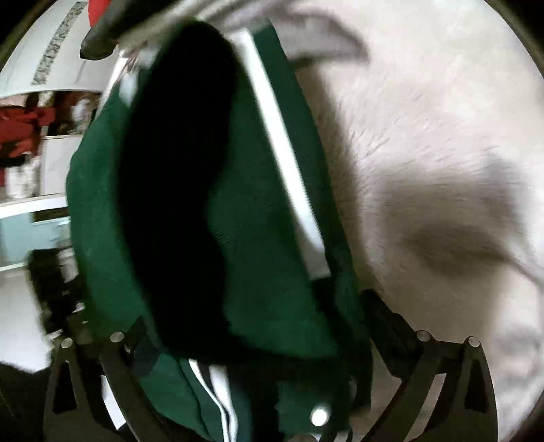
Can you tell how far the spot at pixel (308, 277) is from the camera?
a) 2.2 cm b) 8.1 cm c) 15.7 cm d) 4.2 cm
b
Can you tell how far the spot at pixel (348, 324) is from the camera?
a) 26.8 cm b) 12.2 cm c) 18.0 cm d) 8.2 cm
d
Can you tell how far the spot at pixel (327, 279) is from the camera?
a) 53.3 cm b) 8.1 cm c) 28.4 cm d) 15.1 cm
b
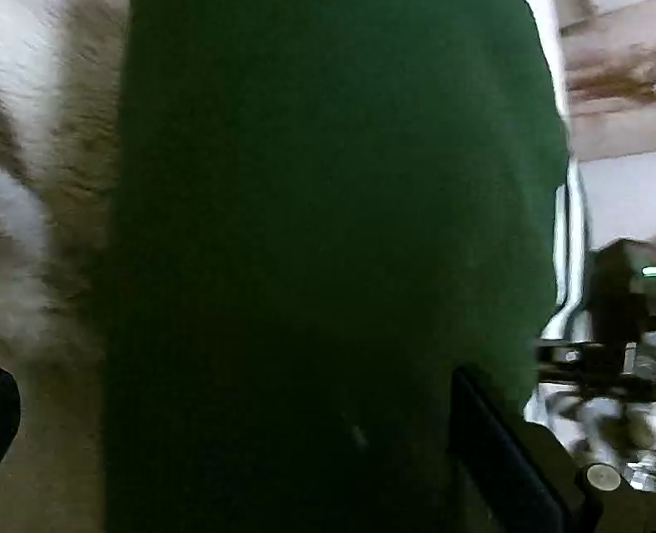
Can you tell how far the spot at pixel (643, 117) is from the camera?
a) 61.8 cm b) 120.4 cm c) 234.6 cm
b
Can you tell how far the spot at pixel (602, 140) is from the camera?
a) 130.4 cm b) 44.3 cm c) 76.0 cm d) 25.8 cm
a
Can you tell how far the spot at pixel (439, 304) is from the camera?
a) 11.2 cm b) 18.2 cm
a
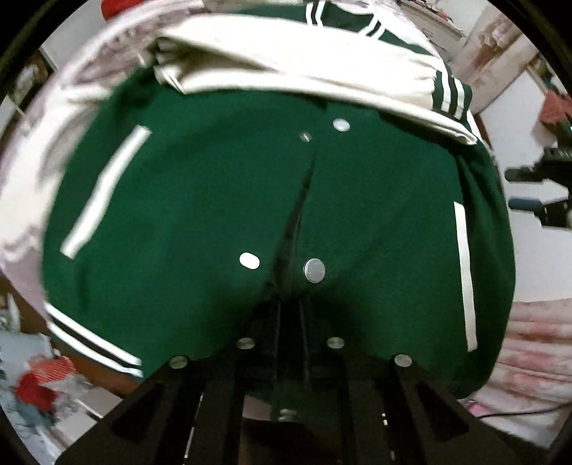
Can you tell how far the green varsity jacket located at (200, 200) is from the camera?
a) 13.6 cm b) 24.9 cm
a
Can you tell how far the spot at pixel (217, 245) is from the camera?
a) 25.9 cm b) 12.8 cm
b
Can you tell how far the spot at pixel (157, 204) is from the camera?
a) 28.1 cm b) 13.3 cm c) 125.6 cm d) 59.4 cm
b
